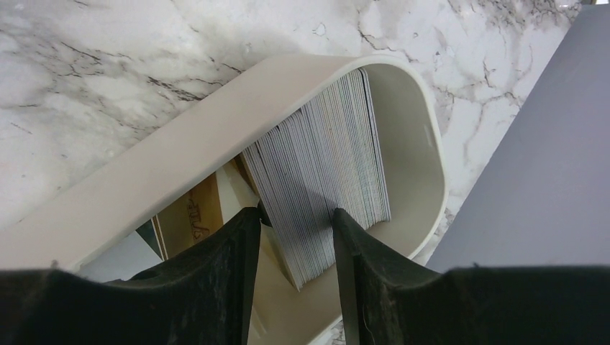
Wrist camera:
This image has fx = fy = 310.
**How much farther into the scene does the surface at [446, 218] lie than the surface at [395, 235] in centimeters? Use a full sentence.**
The range offset of the surface at [446, 218] beyond the surface at [395, 235] is 14.3 cm.

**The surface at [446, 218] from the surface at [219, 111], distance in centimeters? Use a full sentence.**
Going straight from the surface at [446, 218] to the surface at [219, 111] covers 25.1 cm.

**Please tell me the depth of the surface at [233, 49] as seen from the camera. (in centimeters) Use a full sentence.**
The camera is separated from the surface at [233, 49] by 15.6 cm.

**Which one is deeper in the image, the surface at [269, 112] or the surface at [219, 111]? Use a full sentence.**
Checking the surface at [219, 111] against the surface at [269, 112], the farther from the camera turns out to be the surface at [219, 111].

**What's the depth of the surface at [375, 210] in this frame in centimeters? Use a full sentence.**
Seen from the camera, the surface at [375, 210] lies at a depth of 15.9 cm.

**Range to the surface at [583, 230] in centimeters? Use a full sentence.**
In camera coordinates, the surface at [583, 230] has a depth of 25.2 cm.

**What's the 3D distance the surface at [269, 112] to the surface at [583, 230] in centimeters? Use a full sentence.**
The surface at [583, 230] lies at a distance from the surface at [269, 112] of about 28.9 cm.

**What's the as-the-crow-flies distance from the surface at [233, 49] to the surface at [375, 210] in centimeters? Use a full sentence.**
The actual distance between the surface at [233, 49] and the surface at [375, 210] is close to 10.8 cm.

